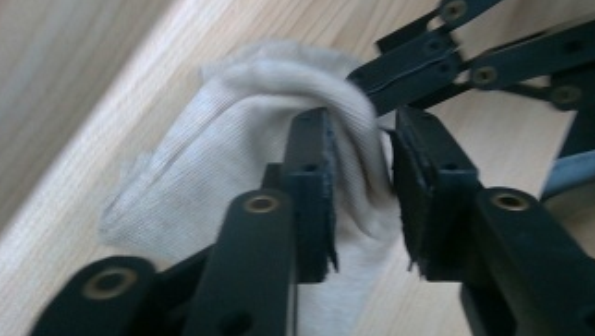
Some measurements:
Check if the cloth at (248, 137) is closer to camera than the worktop at (82, 65).
Answer: Yes.
Which one is deeper in the image, point (488, 148) or point (47, 176)?
Answer: Point (488, 148).
Report the point-to-point distance between the worktop at (82, 65) and the cloth at (248, 137).
Answer: Roughly 6.4 centimetres.
What depth does the camera see point (305, 2) at?
Answer: Roughly 15.2 centimetres.
How far away does point (152, 180) sit from the point where this was shot?
Answer: Roughly 11.5 centimetres.
between point (117, 91) and point (363, 172) which is further from camera
Answer: Point (117, 91).
What distance separates point (344, 180) from the camera?
Answer: Roughly 11.3 centimetres.
What distance separates point (344, 180) from point (47, 176)?
Answer: Roughly 9.2 centimetres.
